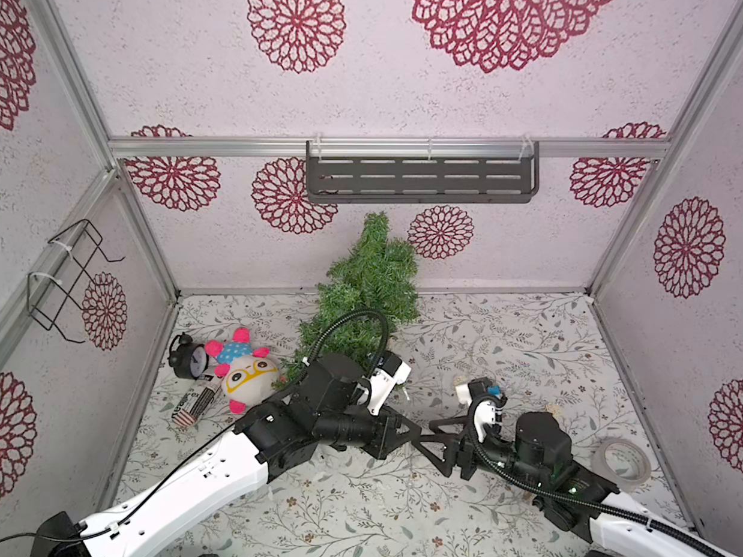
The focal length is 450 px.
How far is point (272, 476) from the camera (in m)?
0.529
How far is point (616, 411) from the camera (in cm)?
100.2
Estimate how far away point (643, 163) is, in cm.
100.0
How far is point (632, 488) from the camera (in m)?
0.878
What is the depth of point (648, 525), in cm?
52.5
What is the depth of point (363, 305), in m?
0.933
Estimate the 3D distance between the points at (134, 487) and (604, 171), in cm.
121.6
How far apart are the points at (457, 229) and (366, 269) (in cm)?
36.5
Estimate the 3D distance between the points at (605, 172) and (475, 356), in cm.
51.4
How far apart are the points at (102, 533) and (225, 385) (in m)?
0.561
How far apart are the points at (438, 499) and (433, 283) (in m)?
0.614
